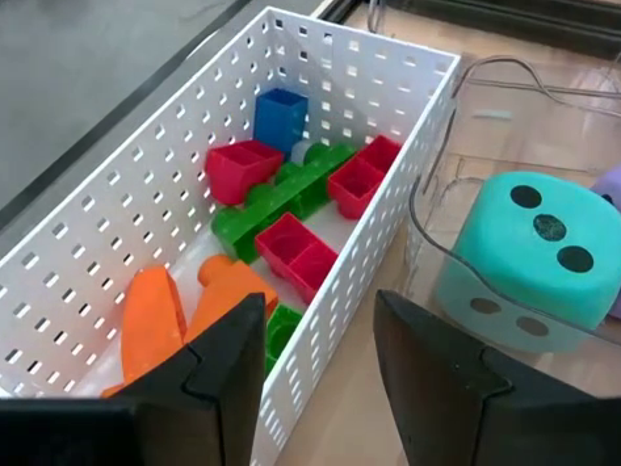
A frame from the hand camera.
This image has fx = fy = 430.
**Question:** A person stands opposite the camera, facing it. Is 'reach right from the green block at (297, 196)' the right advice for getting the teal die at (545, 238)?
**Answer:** No.

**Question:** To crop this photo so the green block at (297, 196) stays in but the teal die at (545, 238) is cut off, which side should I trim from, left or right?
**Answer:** Right.

